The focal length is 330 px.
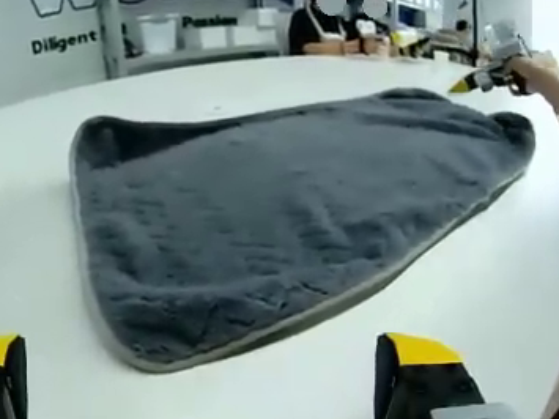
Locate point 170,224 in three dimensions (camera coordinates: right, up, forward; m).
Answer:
(-0.084, -0.012, 0.251)

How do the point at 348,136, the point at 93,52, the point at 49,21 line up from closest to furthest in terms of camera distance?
the point at 348,136
the point at 49,21
the point at 93,52

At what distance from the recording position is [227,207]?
0.907 feet

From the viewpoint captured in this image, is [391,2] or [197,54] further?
[391,2]

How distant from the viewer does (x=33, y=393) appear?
122 mm

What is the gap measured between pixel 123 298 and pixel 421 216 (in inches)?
9.33

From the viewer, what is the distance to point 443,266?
23.3cm

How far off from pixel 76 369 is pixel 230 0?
3233 millimetres

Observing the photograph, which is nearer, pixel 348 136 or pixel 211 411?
pixel 211 411

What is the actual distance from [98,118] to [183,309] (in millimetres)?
262

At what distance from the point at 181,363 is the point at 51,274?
0.130m

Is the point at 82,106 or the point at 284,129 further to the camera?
the point at 82,106

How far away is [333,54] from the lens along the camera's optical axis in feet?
4.676

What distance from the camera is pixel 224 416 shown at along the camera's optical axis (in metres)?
0.135

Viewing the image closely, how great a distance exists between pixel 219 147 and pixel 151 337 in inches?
10.77

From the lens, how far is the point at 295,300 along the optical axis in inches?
7.13

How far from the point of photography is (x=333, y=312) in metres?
0.196

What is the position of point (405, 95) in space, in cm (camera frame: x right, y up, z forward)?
(25.5, 21.2, 59.2)

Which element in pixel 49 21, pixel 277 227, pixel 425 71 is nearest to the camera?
pixel 277 227

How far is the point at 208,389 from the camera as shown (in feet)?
0.483

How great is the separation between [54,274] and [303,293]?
17.7cm

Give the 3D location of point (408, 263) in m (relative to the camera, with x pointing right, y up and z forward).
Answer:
(0.098, -0.040, 0.236)

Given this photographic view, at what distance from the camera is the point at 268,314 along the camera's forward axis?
0.171 meters
